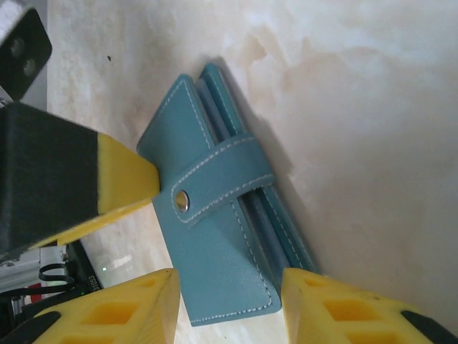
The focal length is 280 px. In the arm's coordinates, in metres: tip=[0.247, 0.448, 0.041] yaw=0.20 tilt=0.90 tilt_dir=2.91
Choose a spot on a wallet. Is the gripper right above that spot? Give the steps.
Wallet: pixel (232, 236)
Where the gripper would land: (261, 268)
Gap right in the image ≈ -0.014 m
Gap up in the image ≈ 0.009 m
Image right, in the arm's axes = (cos(yaw), sin(yaw)) = (cos(0.20), sin(0.20)) = (0.980, 0.199)
Image up, in the arm's axes = (-sin(yaw), cos(yaw)) = (-0.199, 0.980)
Move = gap right × image right + gap up × image up = -0.014 × (0.980, 0.199) + 0.009 × (-0.199, 0.980) = (-0.016, 0.006) m
Goal = tip + move = (0.247, 0.448) + (-0.016, 0.006) = (0.231, 0.454) m
Length of the move = √((-0.016)² + 0.006²) = 0.017 m
Lined up (within 0.02 m)? 0.017 < 0.02, so yes
